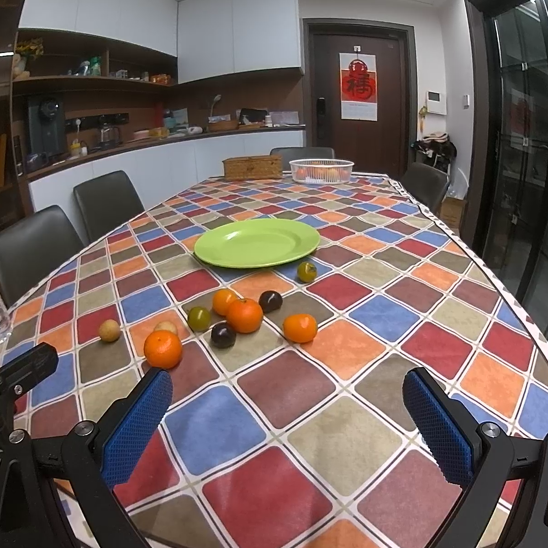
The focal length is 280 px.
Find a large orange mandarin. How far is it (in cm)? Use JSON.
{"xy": [244, 317], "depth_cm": 28.6}
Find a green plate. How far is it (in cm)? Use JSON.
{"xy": [264, 241], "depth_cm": 51.2}
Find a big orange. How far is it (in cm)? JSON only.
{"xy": [223, 297], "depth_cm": 31.8}
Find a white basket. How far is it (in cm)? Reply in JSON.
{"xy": [312, 171], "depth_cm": 97.0}
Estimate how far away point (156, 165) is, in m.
1.548
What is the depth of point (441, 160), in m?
1.837
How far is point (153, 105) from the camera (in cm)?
191.7
